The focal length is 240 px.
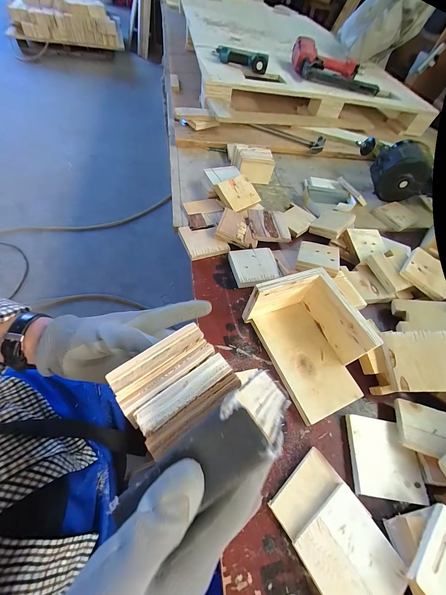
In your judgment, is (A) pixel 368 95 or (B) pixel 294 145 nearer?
(B) pixel 294 145

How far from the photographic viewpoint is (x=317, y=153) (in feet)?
2.513

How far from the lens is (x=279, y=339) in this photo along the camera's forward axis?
1.293ft

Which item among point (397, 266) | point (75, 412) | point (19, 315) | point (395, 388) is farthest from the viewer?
point (397, 266)

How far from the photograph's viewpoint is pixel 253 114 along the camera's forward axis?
0.770 meters

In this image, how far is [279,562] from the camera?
0.852ft

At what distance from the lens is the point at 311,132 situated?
80.7 cm

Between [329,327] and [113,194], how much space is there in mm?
2004

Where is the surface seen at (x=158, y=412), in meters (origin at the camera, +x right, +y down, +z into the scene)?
(-0.048, 0.086, 0.179)

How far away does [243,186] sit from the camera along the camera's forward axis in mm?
572

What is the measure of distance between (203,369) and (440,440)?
1.158 ft

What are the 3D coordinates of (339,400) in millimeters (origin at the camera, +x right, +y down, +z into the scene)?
(172, 152, 351)

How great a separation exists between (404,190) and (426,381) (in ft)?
1.878

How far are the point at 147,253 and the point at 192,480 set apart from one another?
1.265 m

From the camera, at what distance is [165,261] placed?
50.29 inches

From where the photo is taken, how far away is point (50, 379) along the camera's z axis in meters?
0.391

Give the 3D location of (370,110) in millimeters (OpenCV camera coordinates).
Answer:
(553, -701, 895)

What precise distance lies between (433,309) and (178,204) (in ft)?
1.837

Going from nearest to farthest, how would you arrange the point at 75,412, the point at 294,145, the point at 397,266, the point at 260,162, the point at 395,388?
the point at 395,388
the point at 75,412
the point at 397,266
the point at 260,162
the point at 294,145

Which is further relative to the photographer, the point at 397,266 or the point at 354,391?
the point at 397,266

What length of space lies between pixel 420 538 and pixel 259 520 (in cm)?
17.1

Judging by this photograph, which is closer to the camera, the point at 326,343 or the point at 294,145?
the point at 326,343

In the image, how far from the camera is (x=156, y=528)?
0.420ft
